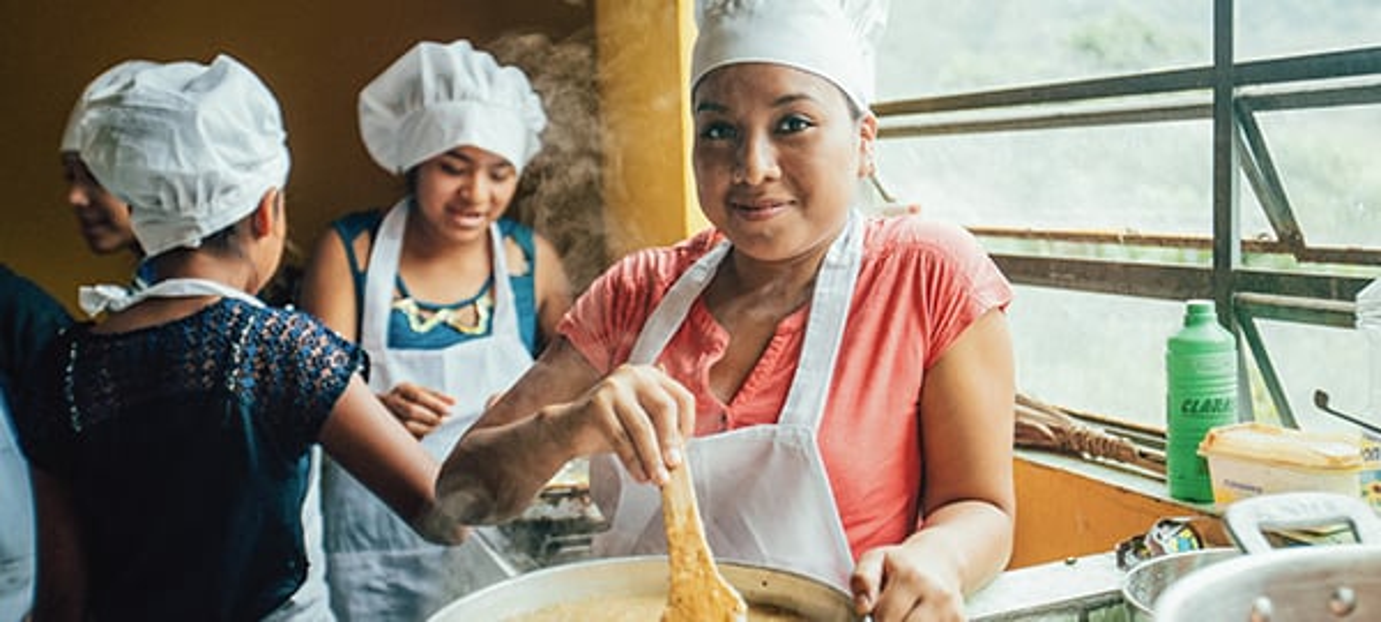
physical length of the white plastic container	0.6 ft
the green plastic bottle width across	0.3 ft
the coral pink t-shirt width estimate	1.5 ft
